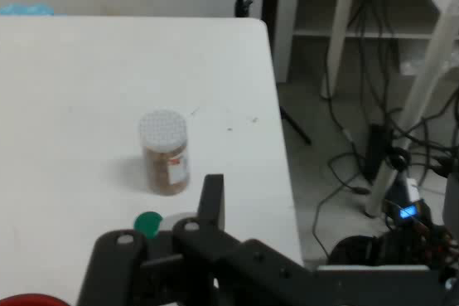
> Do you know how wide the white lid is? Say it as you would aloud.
six centimetres
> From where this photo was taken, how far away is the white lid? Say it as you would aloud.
sixty-six centimetres
